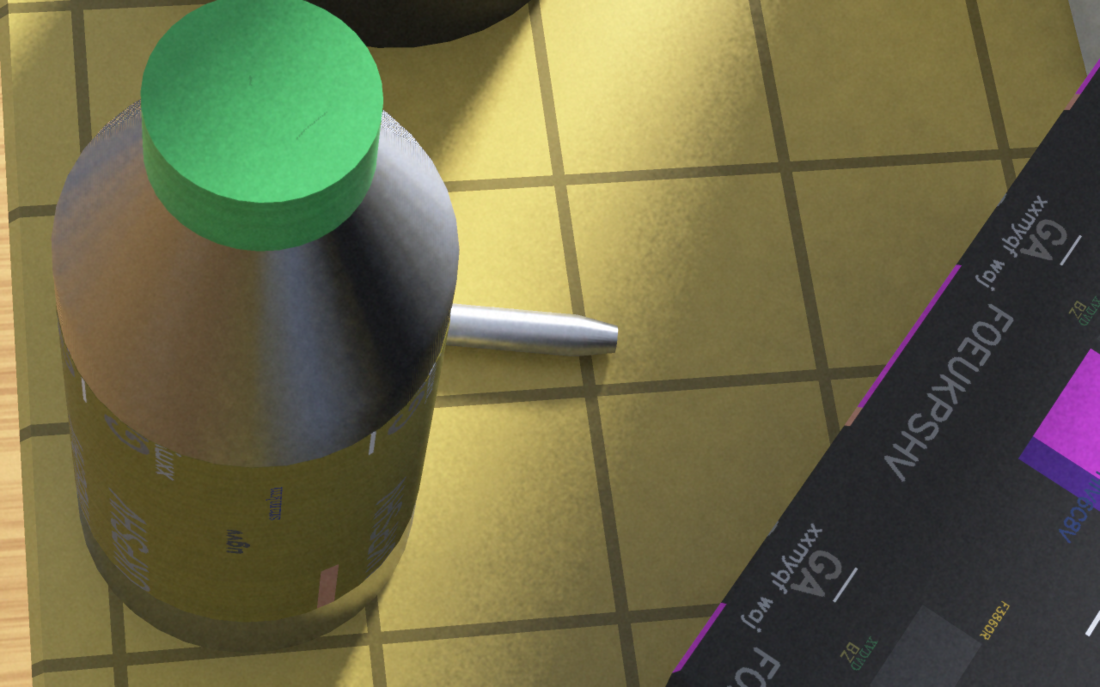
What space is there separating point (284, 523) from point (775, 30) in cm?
16.2

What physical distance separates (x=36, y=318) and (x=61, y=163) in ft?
0.099

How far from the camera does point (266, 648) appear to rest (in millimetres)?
448

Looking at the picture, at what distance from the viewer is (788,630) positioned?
0.392 m

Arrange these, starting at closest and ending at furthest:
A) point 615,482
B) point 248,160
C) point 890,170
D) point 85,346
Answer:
1. point 248,160
2. point 85,346
3. point 615,482
4. point 890,170

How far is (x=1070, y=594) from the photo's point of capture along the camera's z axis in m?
0.400

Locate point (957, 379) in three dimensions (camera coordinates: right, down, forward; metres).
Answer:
(0.061, 0.005, 0.413)

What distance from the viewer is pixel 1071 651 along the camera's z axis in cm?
39.6

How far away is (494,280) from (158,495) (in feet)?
0.342

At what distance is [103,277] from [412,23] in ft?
0.468

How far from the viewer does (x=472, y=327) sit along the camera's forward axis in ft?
1.545

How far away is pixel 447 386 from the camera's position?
473 millimetres

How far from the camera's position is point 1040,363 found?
1.363ft

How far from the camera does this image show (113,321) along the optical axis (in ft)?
1.197

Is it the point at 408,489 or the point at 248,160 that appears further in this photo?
the point at 408,489

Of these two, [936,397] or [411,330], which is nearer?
[411,330]

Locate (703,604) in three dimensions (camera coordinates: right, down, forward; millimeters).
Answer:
(26, 44, 461)
